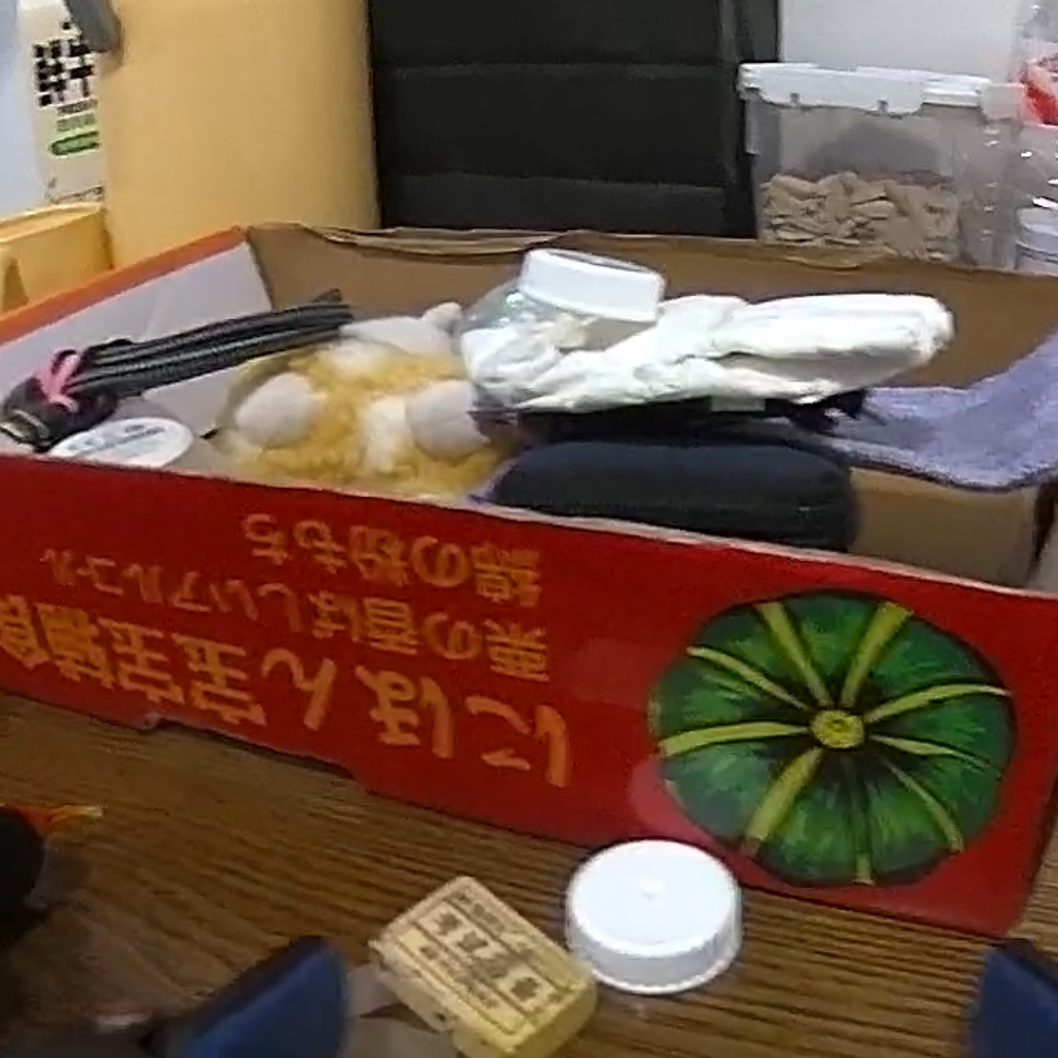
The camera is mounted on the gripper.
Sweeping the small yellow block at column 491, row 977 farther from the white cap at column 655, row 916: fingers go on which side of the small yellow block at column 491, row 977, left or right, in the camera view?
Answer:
Right
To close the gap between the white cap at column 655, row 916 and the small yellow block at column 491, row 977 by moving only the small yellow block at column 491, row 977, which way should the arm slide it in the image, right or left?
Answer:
Right
